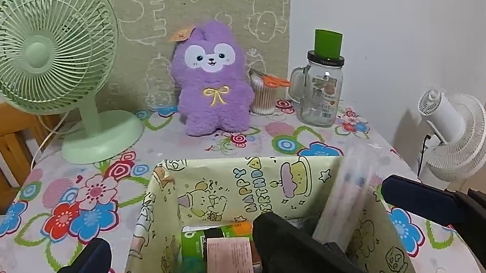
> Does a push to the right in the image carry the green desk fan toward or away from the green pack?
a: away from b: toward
b: toward
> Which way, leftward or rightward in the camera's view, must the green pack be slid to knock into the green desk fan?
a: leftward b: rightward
a: leftward
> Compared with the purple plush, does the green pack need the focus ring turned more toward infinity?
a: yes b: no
b: no
